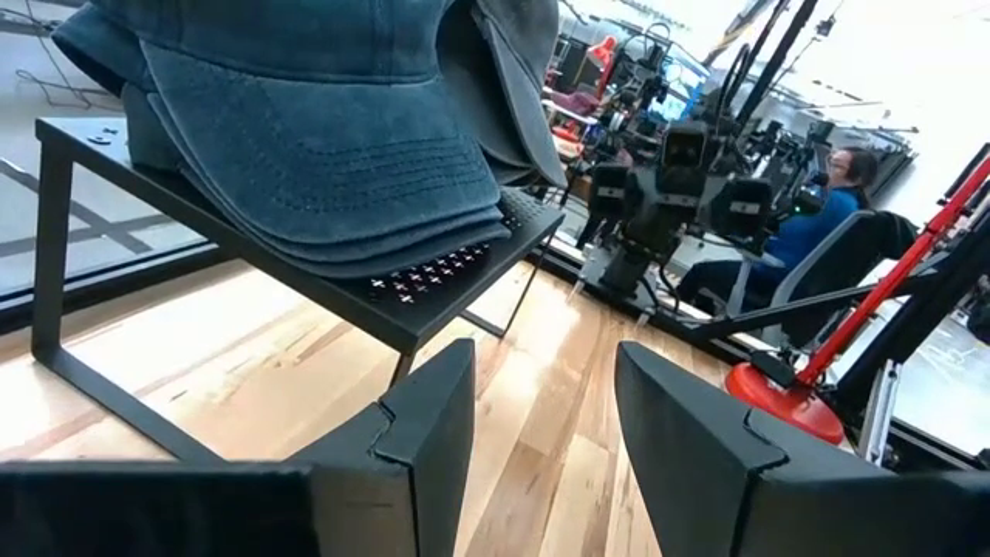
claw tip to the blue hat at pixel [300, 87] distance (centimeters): 19.5
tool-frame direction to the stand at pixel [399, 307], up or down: down
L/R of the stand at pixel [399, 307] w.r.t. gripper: left
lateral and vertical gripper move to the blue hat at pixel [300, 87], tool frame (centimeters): 10.3 to the left and 6.2 up
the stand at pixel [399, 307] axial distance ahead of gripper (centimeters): 11.6
